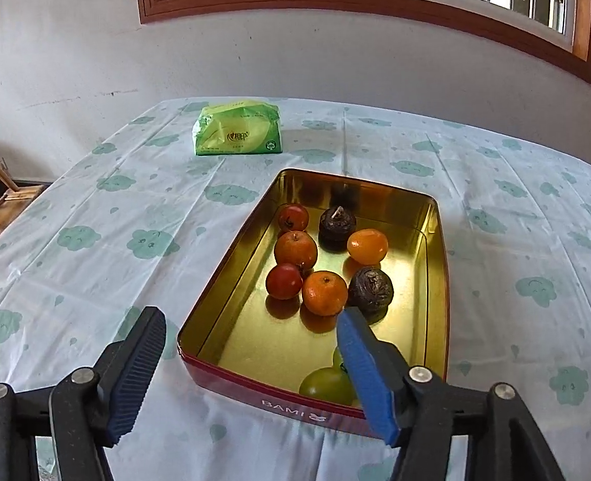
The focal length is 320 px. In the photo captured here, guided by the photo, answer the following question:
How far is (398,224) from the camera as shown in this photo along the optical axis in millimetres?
352

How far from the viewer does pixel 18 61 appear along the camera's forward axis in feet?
2.780

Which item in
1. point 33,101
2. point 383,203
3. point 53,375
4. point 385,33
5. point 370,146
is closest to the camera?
point 53,375

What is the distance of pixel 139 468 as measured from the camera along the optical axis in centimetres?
15.4

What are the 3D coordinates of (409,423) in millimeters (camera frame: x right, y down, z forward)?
(29, 44, 64)

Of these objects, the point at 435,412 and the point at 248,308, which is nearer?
the point at 435,412

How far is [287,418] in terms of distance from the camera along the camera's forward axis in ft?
0.646

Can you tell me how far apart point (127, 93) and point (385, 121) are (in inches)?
36.02

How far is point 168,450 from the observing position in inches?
6.66

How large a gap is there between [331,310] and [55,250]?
0.324m

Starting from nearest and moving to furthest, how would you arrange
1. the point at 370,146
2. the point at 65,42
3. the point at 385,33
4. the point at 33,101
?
the point at 370,146 → the point at 385,33 → the point at 65,42 → the point at 33,101

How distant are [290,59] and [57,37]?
0.958 metres

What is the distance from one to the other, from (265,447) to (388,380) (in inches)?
5.95

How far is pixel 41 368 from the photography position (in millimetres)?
192

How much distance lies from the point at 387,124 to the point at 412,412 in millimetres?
611

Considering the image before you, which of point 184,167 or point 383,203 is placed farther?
point 184,167

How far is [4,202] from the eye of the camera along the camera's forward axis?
89.6 cm

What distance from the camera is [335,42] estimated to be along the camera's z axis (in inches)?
29.96

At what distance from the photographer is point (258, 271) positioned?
29.7 centimetres

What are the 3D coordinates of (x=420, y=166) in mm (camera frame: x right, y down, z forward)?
(203, -116, 471)

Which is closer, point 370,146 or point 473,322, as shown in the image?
point 473,322

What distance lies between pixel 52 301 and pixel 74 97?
1.179m

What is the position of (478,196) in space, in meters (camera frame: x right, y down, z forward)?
(0.278, -0.062, 0.414)
